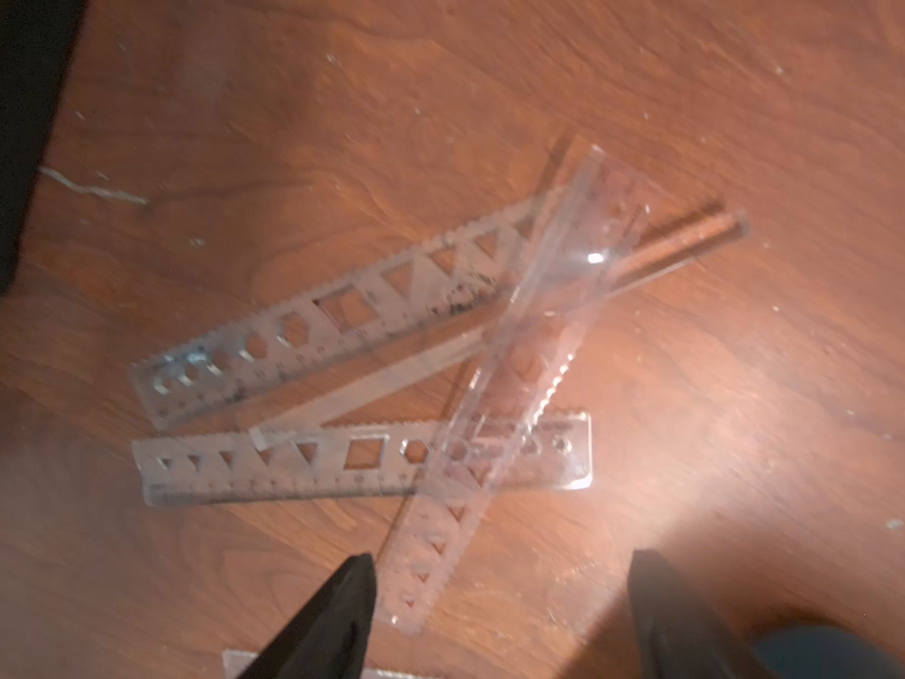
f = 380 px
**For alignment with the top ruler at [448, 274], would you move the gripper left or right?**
left

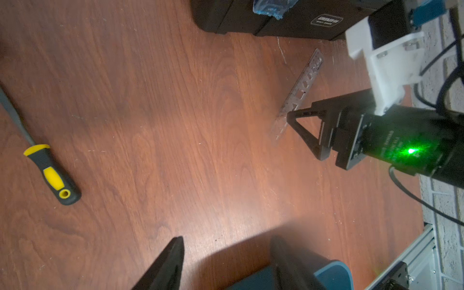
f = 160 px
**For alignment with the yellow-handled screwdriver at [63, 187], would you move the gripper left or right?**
left

